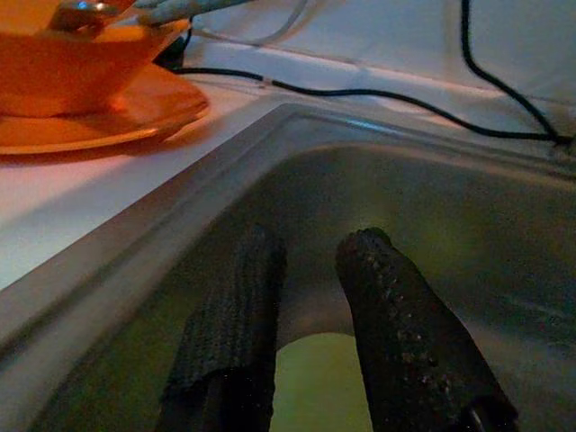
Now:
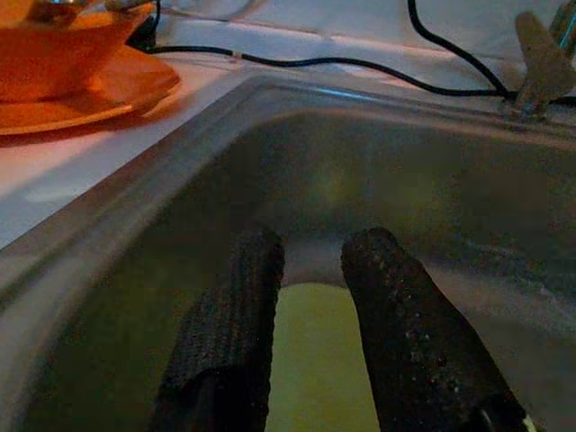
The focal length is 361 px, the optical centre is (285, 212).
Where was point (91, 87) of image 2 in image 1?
[113, 106]
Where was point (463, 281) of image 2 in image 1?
[501, 340]
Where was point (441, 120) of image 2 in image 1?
[488, 163]
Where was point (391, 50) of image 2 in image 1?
[432, 86]
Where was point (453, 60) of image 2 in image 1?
[499, 100]
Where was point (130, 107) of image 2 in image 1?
[153, 130]
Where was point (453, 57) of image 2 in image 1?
[499, 96]
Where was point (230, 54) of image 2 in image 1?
[260, 79]
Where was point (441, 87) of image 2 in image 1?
[484, 127]
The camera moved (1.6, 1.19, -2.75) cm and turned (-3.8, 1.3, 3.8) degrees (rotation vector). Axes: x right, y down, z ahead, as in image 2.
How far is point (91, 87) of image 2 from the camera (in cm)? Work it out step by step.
In image 1: (113, 106)
Lens distortion: small
Without the rotation = (113, 106) rotated by (3.8, -1.3, -3.8) degrees = (91, 90)
Shift in y = 90 - 87 = 3 px, too small to triangulate
Depth by eye: about 26.4 cm
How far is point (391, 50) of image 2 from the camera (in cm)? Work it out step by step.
In image 1: (432, 86)
Lens distortion: small
Without the rotation = (432, 86) rotated by (3.8, -1.3, -3.8) degrees = (417, 50)
Shift in x = 417 - 391 = 26 px
Pixels from centre = 417 - 285 = 132 px
Depth = (focal length * move right - pixels from centre * move ahead) / shift = (361 * 1.6 - 132 * (-2.75)) / 26 = (577.6 - (-363)) / 26 = 940.6 / 26 = 36.2 cm
